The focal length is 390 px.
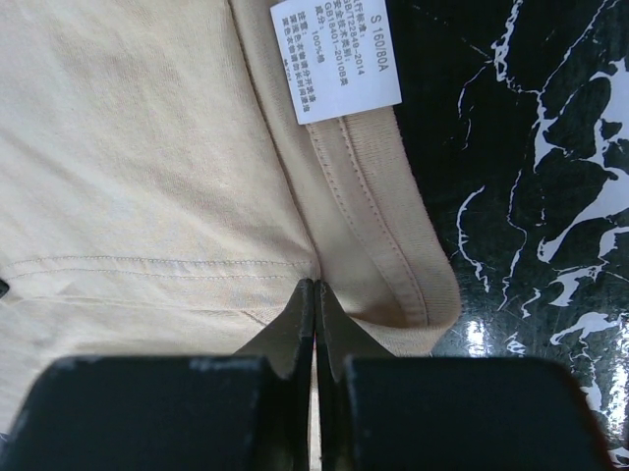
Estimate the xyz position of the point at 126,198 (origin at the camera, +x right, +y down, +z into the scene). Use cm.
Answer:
(-7.5, -1.6, 14.8)

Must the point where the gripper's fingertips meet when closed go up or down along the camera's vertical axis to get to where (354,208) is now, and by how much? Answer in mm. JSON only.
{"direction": "up", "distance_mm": 30}

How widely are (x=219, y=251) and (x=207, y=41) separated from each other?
0.245 ft

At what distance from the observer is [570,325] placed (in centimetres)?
13.3

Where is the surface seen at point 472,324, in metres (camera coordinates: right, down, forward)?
(0.058, 0.032, 0.144)

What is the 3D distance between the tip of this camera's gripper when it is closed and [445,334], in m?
0.054

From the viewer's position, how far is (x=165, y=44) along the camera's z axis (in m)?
0.114

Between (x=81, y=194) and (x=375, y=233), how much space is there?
0.119 m

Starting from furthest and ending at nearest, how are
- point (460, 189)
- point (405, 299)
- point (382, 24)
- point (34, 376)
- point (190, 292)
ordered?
point (34, 376), point (190, 292), point (405, 299), point (460, 189), point (382, 24)

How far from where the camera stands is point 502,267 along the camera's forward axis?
128 millimetres

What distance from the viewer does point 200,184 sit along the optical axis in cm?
13.6

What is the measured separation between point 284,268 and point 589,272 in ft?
0.336

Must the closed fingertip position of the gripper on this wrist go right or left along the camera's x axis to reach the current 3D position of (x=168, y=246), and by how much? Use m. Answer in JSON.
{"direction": "left", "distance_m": 0.059}

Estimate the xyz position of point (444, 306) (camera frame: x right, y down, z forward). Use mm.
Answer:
(45, 24, 136)

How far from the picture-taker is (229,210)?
139mm

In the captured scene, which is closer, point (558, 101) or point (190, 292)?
point (558, 101)

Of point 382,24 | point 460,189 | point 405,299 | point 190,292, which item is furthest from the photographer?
point 190,292

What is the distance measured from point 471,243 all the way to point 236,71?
91mm

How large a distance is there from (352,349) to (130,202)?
4.36 inches

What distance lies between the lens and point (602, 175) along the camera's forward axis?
0.105 m

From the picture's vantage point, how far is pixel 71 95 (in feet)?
0.427

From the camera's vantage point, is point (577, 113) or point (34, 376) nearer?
point (577, 113)

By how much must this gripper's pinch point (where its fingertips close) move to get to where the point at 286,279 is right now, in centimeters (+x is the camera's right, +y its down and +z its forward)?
(-1.1, -0.4, 0.1)

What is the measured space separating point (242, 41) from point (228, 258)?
7.8 centimetres

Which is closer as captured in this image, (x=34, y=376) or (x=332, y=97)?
(x=332, y=97)

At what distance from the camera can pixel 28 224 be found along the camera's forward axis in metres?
0.174

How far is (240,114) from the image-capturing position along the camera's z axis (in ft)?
0.389
